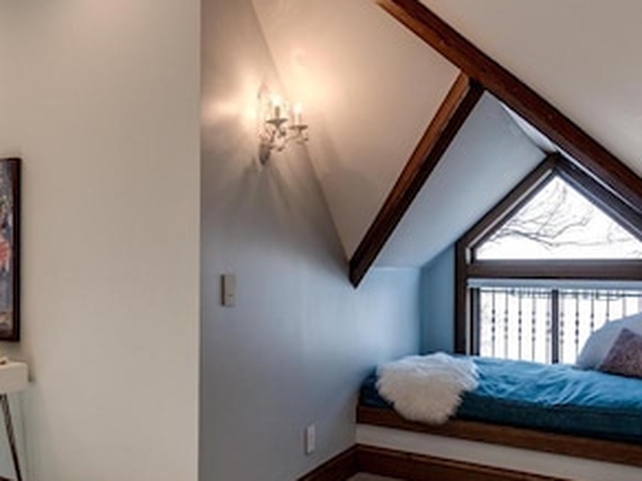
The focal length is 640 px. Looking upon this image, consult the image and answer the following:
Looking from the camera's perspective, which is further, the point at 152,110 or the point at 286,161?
the point at 286,161

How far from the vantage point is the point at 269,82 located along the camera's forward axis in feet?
10.2

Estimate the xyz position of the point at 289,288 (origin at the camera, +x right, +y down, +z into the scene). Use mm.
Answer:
(-181, 244, 3290)

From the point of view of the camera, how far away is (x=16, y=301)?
298cm

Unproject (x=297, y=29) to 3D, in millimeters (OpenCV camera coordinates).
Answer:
(-127, -994, 3055)

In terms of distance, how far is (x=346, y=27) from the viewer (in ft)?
9.82

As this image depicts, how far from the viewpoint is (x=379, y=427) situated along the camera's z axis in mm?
4179

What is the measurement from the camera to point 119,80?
108 inches

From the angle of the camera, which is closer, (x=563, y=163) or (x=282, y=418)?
(x=282, y=418)

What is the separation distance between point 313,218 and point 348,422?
4.43ft

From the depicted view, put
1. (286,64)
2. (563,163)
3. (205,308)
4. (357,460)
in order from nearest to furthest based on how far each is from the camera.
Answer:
(205,308) < (286,64) < (357,460) < (563,163)

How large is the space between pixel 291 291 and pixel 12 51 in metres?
1.90

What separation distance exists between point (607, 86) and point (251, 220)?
149 centimetres

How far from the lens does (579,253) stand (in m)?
5.35

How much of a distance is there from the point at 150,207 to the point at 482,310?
3640 mm

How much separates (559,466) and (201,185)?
257 cm

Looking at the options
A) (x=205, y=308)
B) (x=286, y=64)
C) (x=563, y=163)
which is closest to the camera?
(x=205, y=308)

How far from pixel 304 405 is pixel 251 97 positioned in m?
1.63

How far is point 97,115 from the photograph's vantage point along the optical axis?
2787mm

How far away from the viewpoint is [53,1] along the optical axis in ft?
9.63

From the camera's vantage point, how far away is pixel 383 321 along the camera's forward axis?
185 inches

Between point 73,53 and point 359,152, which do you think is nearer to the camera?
point 73,53

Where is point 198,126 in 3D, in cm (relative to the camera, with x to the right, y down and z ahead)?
(-50, -47, 257)
